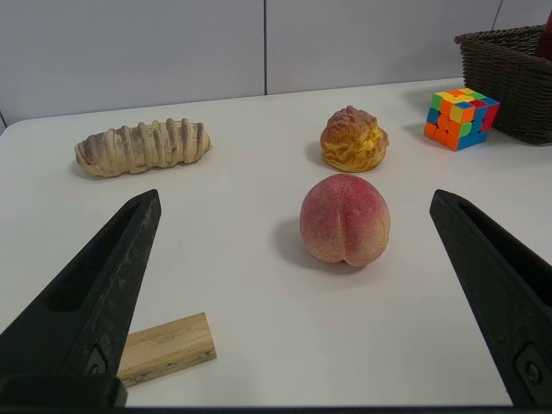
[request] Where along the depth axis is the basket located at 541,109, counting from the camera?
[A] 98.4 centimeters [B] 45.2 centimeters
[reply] B
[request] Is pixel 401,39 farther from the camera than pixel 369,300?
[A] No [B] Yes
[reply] B
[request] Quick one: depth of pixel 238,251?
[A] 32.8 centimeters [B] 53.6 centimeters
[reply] A
